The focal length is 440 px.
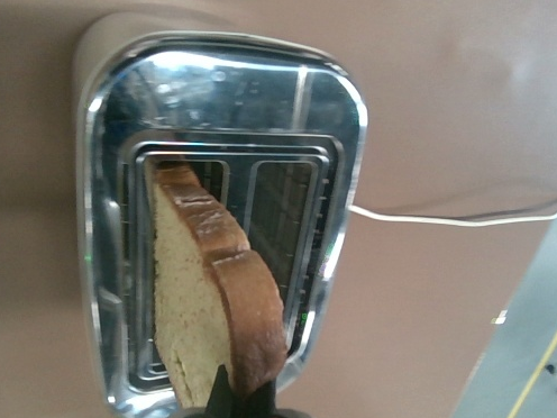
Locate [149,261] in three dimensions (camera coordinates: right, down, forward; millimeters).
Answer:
(-68, 28, 229)

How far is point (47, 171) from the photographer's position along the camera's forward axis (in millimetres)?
362

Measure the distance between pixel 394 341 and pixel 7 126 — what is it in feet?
1.89

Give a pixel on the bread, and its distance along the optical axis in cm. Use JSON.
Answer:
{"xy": [210, 289], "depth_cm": 14.5}

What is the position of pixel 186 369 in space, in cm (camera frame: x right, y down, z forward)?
(-4.0, 7.0, 18.5)

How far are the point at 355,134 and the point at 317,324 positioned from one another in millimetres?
141

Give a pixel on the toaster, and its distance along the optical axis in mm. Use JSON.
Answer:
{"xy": [238, 193], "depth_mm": 236}

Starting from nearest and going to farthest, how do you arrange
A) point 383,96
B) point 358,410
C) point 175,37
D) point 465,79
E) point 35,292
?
point 175,37
point 35,292
point 383,96
point 465,79
point 358,410

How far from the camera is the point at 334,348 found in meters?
0.61

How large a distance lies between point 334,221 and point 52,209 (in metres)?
0.25

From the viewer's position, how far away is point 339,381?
0.65 meters

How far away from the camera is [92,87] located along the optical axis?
19.2cm

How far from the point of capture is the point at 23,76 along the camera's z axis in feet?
1.08

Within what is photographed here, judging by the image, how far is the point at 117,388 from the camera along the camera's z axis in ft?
0.84

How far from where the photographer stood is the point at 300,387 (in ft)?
2.04

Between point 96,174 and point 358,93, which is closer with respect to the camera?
point 96,174

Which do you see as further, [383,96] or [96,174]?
[383,96]

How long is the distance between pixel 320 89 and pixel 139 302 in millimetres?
151

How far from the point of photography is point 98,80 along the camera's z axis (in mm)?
192
